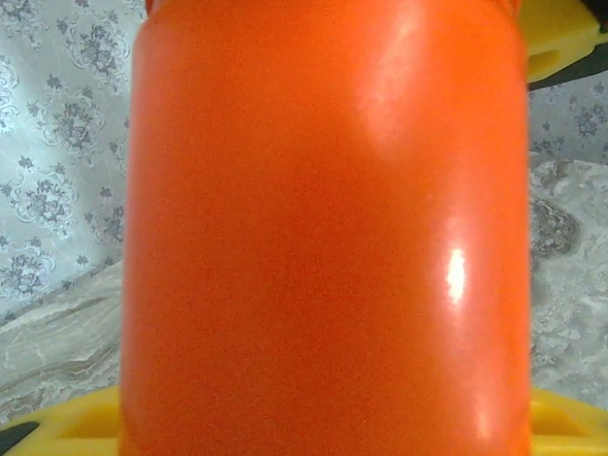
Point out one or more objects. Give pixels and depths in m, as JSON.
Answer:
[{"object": "orange bottle", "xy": [322, 243], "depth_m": 0.045}]

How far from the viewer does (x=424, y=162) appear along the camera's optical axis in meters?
0.04

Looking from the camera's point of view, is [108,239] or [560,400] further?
[108,239]

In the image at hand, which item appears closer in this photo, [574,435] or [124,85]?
[574,435]

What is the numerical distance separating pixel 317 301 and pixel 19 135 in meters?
0.48

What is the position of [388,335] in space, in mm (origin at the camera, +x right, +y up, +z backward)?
(9, -12, -44)

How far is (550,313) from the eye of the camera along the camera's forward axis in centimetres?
34.6

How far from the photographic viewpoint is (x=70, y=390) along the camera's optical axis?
0.35 meters

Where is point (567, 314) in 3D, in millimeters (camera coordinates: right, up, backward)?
(230, -75, -343)

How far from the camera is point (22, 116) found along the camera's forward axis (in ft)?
1.35

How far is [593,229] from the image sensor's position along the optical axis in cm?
42.9

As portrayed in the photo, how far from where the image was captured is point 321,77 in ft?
0.15

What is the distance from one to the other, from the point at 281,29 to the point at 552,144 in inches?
27.85

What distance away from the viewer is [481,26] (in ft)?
0.16

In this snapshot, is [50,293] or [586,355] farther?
[50,293]

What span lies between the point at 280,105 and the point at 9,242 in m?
0.50

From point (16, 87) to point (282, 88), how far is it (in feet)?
1.54

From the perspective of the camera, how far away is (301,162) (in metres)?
0.04
